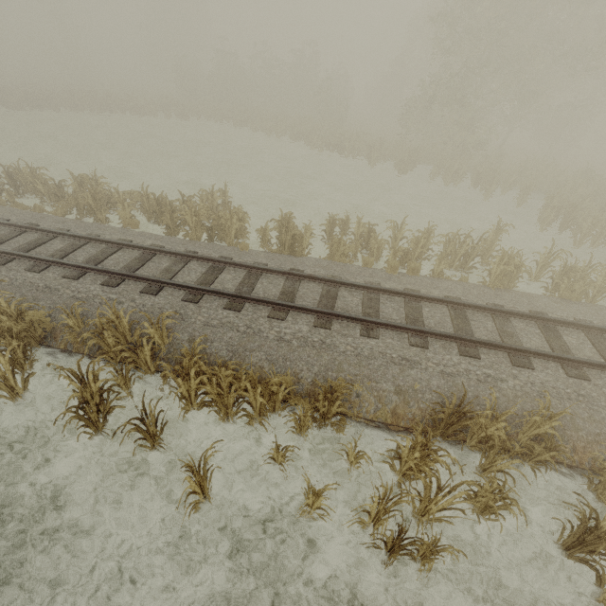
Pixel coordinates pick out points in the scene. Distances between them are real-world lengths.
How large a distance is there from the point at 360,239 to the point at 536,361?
7.68 metres

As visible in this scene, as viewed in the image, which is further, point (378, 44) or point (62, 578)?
point (378, 44)

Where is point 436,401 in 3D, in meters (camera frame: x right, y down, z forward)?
(2.91, 2.13, 6.57)

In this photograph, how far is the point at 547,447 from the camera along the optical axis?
18.6 feet

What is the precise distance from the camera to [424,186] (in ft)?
69.2

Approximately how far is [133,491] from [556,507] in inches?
317

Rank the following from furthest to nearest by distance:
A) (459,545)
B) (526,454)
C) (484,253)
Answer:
1. (484,253)
2. (526,454)
3. (459,545)

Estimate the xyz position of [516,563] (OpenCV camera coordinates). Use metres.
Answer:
(3.64, 4.44, 5.16)

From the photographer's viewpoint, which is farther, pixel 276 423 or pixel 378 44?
pixel 378 44

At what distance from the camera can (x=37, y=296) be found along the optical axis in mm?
8219

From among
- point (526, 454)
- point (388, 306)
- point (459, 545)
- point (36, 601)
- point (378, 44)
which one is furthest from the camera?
point (378, 44)

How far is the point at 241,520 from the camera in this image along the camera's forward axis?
5387 mm

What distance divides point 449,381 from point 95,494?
7500 millimetres

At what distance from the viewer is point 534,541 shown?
17.8ft

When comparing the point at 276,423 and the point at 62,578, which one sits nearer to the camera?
the point at 62,578

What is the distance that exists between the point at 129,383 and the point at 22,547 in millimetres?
2944

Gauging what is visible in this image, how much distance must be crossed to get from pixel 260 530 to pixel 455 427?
409cm

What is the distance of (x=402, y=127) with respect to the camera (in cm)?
2448

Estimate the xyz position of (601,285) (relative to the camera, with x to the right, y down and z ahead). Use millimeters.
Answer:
(10291, -603, 10438)

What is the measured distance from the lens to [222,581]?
15.5ft

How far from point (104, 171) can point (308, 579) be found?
23636 millimetres

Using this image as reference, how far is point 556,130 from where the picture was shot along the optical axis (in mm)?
26688
